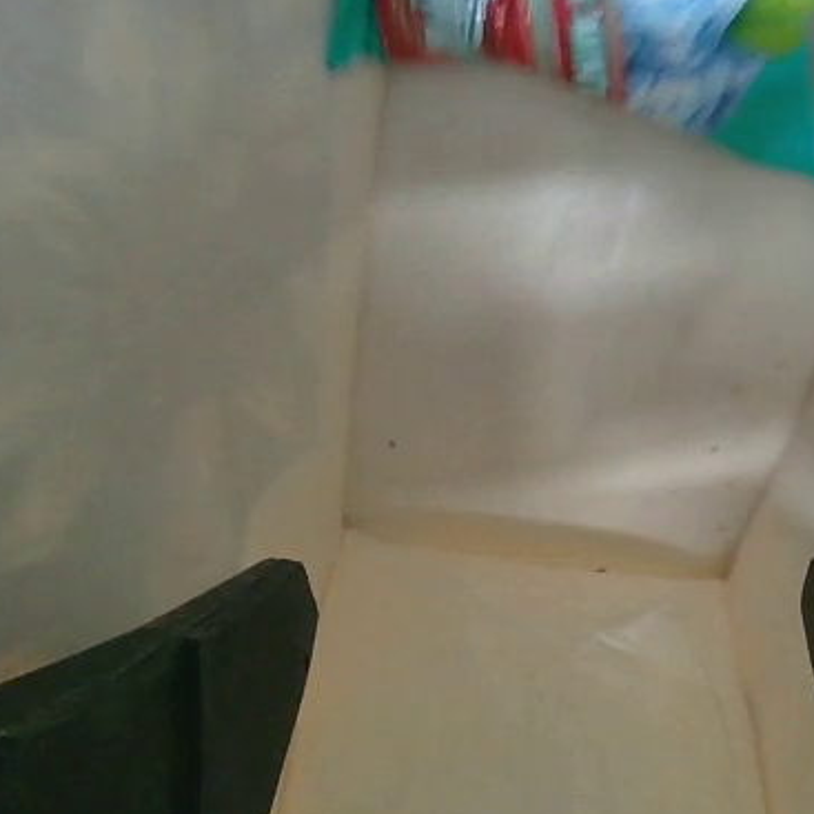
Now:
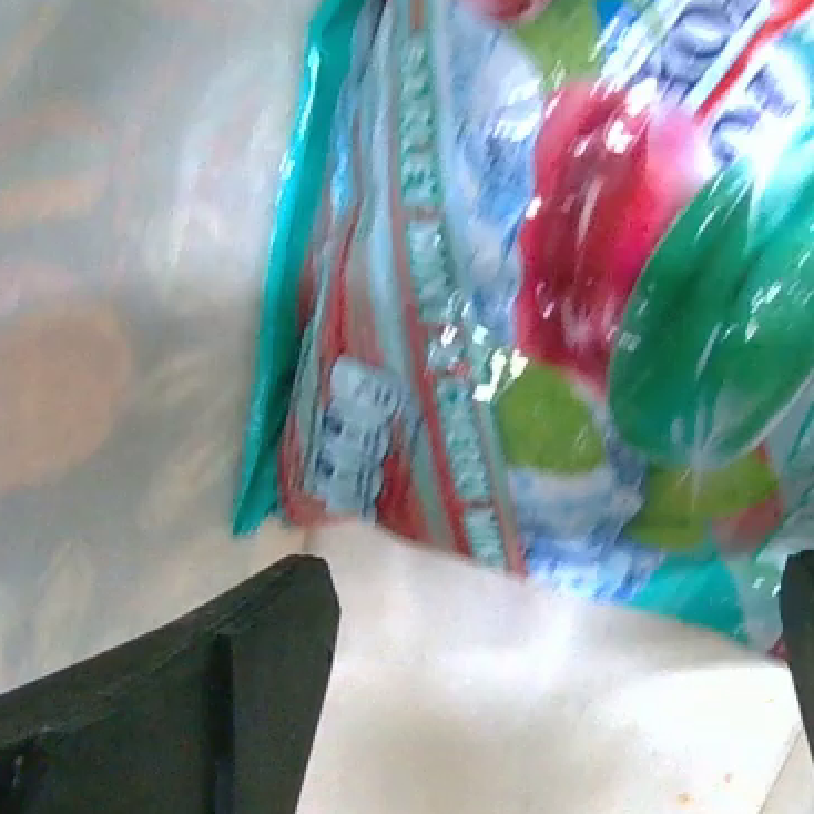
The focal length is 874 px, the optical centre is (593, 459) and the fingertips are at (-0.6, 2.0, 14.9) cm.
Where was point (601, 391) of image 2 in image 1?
out of view
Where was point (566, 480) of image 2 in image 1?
out of view
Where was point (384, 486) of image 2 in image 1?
out of view
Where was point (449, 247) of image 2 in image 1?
out of view
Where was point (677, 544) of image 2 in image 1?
[776, 48]
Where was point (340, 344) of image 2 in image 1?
out of view
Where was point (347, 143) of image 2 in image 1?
out of view
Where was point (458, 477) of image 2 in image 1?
out of view
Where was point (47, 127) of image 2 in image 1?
out of view
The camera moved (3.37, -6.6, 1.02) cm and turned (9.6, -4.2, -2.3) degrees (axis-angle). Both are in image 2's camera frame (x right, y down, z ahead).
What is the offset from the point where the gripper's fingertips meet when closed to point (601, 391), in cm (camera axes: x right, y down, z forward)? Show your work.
Match in image 1: out of view, so can't triangulate
Estimated depth ~ 13.7 cm
Right of the camera = (x - centre x) * depth / focal length = (601 - 593) * 13.7 / 874 = 0.1 cm
Down from the camera = (y - centre y) * depth / focal length = (391 - 459) * 13.7 / 874 = -1.1 cm
From the fingertips = (right, down, depth) - fingertips = (0.1, -1.1, 13.7) - (-0.6, 2.0, 14.9) = (0.7, -3.1, -1.2) cm
Between the fingers? no
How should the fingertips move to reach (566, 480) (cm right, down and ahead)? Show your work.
Match in image 1: out of view, so can't triangulate
Estimated depth ~ 14.5 cm
Right of the camera = (x - centre x) * depth / focal length = (566 - 593) * 14.5 / 874 = -0.4 cm
Down from the camera = (y - centre y) * depth / focal length = (480 - 459) * 14.5 / 874 = 0.3 cm
From the fingertips = (right, down, depth) - fingertips = (-0.4, 0.3, 14.5) - (-0.6, 2.0, 14.9) = (0.2, -1.7, -0.4) cm
Between the fingers? maybe
